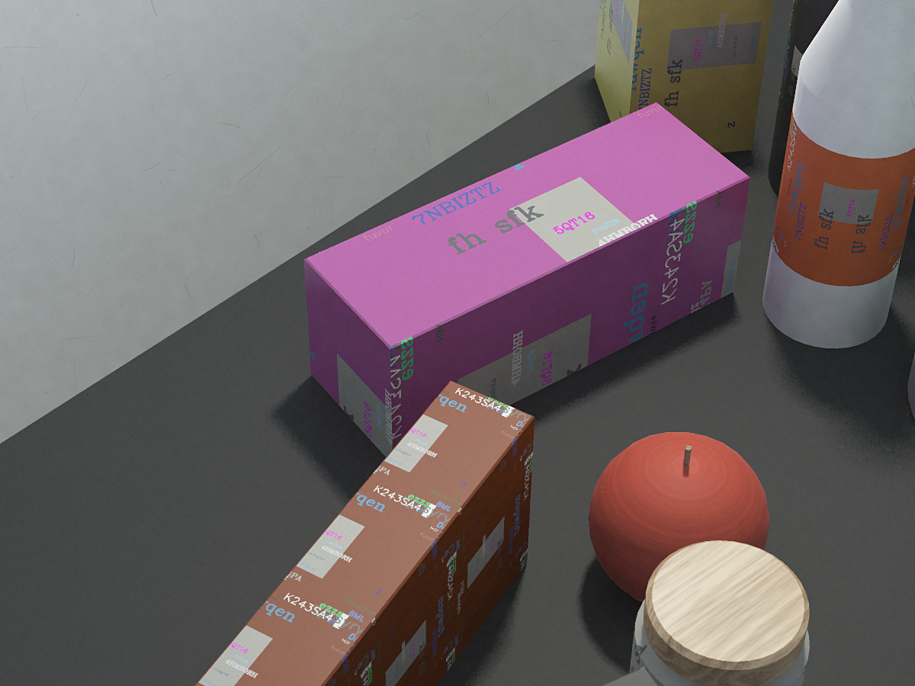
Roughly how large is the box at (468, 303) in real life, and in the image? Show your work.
Actual size ≈ 22.0 cm
Edges: (311, 374), (750, 179)
Size in the image = √((750 - 311)² + (374 - 179)²) = 480 px
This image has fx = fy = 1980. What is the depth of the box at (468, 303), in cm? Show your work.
Depth = focal length · actual size / size in the image = 1980 · 22.0 / 480 = 90.8 cm
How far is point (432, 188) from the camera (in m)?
1.014
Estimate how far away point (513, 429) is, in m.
0.770
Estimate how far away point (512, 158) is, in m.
1.032
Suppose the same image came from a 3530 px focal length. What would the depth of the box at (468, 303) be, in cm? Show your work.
Depth = focal length · actual size / size in the image = 3530 · 22.0 / 480 = 161.8 cm
